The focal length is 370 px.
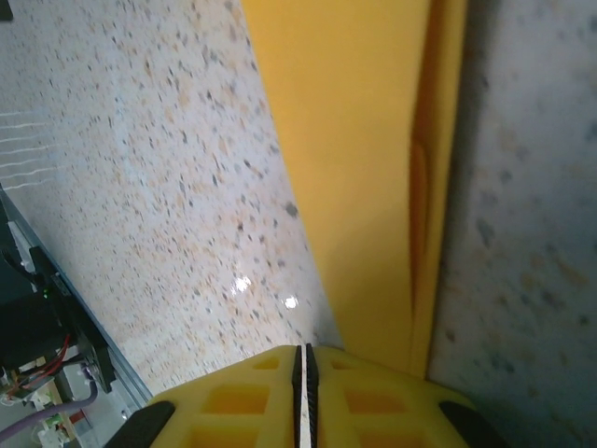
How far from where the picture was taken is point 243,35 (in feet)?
0.254

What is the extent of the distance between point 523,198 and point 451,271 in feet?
0.054

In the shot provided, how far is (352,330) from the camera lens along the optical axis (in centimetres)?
7.9

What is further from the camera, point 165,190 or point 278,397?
point 165,190

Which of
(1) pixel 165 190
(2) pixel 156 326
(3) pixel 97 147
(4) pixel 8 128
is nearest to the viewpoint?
(1) pixel 165 190

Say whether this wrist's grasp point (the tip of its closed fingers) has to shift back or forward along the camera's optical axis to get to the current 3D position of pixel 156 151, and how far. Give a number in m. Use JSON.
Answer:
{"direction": "forward", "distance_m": 0.032}

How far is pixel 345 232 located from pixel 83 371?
1.454 feet

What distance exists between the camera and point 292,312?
9.7 cm

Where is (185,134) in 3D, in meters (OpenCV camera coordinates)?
(-0.034, -0.027, 0.108)

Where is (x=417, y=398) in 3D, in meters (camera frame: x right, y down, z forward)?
(0.021, 0.030, 0.063)

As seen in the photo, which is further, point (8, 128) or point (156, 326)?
point (8, 128)

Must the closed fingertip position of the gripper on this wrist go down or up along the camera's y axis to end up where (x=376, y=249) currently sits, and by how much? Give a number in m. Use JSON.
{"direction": "up", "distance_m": 0.031}

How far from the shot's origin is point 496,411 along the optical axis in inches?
2.47

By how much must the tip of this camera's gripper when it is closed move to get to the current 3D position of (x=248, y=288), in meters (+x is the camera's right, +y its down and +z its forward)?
(-0.017, -0.016, 0.017)

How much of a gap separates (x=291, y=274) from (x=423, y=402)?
42 mm

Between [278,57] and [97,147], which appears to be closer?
[278,57]

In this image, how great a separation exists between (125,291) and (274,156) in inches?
6.70

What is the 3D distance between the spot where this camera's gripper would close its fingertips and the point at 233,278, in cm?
3.6

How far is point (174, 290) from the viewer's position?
0.504ft

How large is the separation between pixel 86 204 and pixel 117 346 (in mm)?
129

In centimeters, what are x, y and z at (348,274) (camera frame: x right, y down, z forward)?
(1.0, 0.9, 7.4)

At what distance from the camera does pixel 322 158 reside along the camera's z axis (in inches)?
2.67

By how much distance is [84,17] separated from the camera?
0.132m

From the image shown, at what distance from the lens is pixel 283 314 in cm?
10.1

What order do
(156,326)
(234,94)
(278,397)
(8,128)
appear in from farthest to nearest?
(8,128), (156,326), (234,94), (278,397)

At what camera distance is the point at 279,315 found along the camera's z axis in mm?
102
